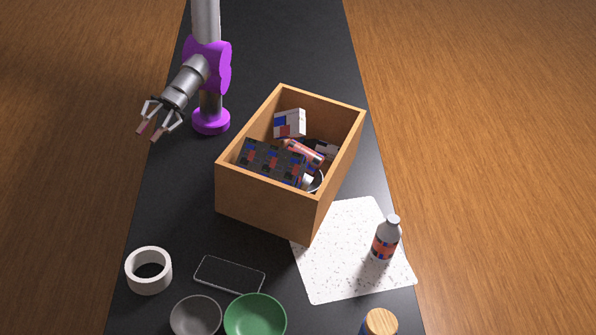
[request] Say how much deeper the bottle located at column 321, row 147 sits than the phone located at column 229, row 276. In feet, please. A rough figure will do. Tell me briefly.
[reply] My estimate is 1 foot.
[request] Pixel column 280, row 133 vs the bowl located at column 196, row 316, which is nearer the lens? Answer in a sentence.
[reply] The bowl located at column 196, row 316 is closer to the camera.
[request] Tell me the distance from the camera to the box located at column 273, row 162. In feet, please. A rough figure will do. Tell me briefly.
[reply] Its depth is about 4 feet.
